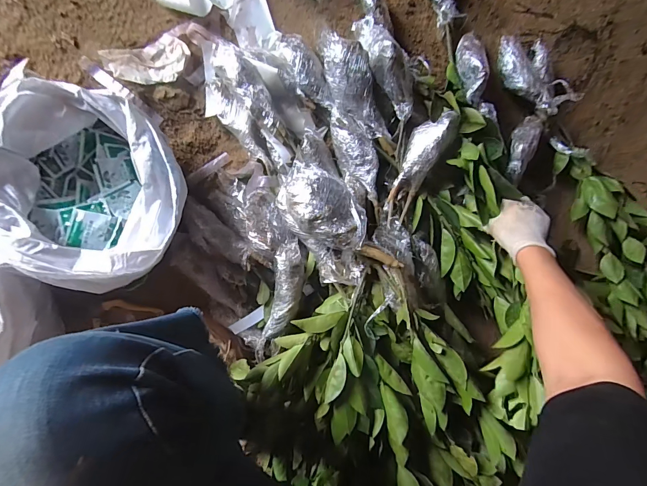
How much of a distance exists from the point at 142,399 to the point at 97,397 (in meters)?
0.029

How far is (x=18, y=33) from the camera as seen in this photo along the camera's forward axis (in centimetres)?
60.9

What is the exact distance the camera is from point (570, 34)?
742mm

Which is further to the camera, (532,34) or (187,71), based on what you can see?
(532,34)

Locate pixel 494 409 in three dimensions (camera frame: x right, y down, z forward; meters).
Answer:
(0.278, 0.269, 0.580)

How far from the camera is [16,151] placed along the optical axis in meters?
0.498

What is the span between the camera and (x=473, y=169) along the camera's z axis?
59.9 centimetres

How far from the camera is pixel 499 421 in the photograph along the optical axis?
0.567m

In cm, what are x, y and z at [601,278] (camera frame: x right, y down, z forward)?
(55.7, 7.1, 71.9)

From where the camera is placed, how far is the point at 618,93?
30.34 inches

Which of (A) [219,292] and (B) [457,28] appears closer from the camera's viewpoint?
(A) [219,292]

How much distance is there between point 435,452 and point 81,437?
55.6 centimetres

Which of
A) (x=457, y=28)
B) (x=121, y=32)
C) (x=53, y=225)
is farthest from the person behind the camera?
(x=457, y=28)

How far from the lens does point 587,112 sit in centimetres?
77.1

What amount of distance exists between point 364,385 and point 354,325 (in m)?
0.093

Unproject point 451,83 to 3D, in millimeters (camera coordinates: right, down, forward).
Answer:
(241, -300, 666)

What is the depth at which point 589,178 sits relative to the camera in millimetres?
709

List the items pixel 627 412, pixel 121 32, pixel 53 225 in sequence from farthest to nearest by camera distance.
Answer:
1. pixel 121 32
2. pixel 53 225
3. pixel 627 412

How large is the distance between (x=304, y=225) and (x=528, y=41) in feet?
2.049

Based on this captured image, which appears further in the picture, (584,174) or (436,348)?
(584,174)

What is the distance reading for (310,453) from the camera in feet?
1.978

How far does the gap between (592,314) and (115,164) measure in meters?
0.698

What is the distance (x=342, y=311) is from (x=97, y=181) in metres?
0.451
